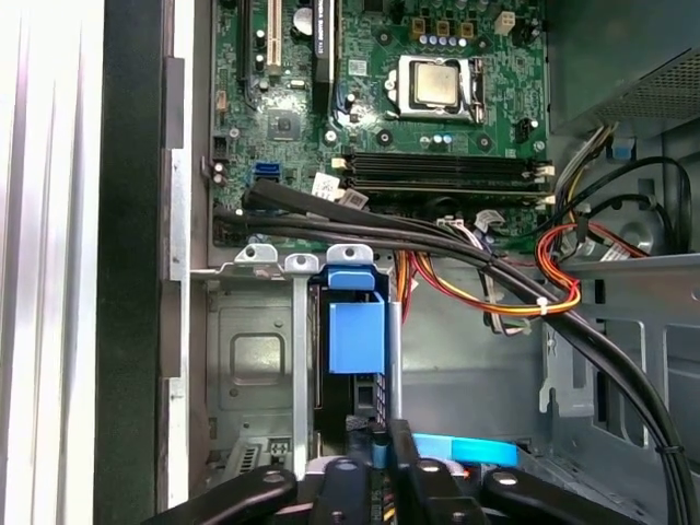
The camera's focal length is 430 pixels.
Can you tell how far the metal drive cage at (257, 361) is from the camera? Around 306 mm.
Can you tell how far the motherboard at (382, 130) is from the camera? Around 311 mm.
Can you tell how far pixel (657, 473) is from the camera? Around 227 mm.
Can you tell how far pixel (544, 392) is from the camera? Around 272 mm.
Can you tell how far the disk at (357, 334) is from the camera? Around 161 mm.
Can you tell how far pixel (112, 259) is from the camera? Around 135 mm.
